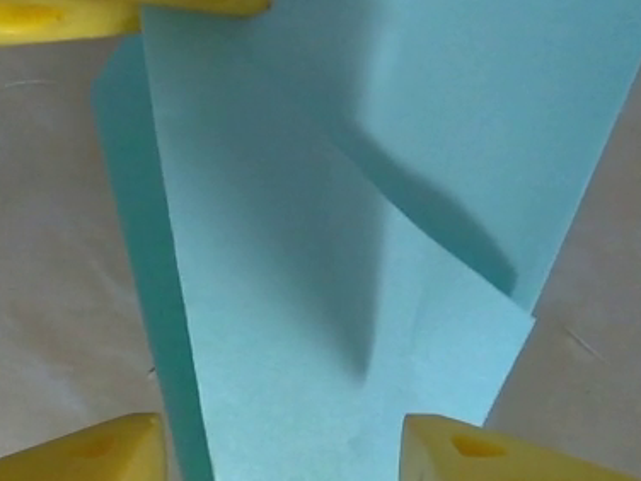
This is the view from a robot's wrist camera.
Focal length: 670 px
Relative to the camera, the paper at <418, 34> sits at a depth of 13 cm.
The estimated depth of the spot at pixel <536, 321> from the camera is 14 cm.
The camera depth at the spot at pixel <99, 133> is 13 cm.
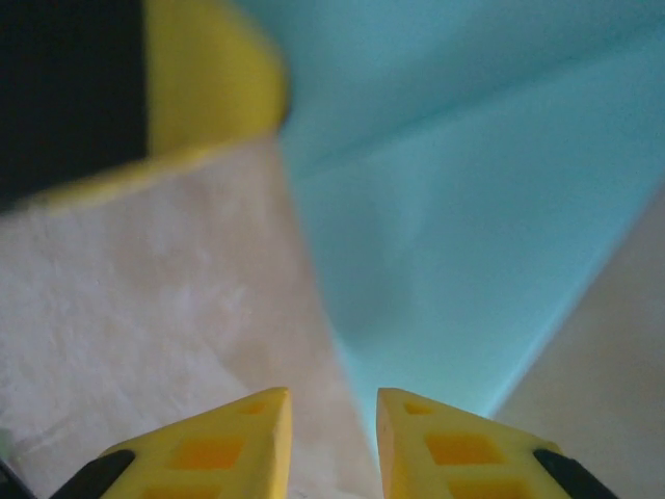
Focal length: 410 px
Relative to the camera, the paper at <468, 208> sits at a depth of 9 cm.
The estimated depth of the spot at pixel <71, 384> from the camera is 23 cm.
The camera depth at the spot at pixel <136, 134> is 7 cm.
